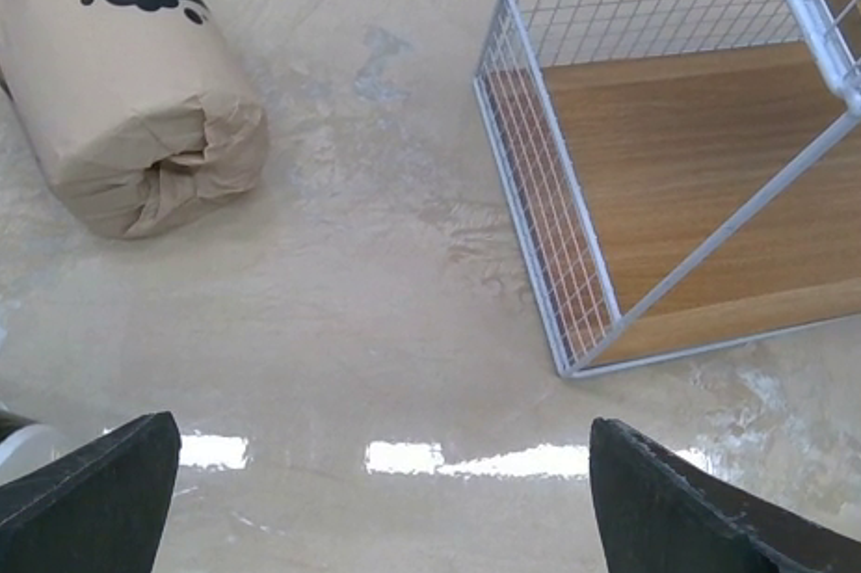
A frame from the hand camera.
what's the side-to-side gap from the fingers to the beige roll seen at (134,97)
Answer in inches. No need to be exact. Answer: left: 4
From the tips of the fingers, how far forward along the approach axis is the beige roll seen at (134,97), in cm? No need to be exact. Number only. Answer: 20
